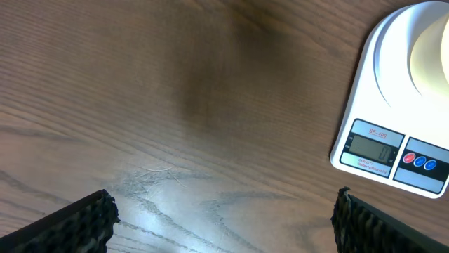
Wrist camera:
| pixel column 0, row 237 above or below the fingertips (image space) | Below. |
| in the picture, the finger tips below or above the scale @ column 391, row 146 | Below. |
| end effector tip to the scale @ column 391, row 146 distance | 25.8 cm. |
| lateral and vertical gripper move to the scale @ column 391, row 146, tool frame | Right by 19.4 cm; down by 6.5 cm. |
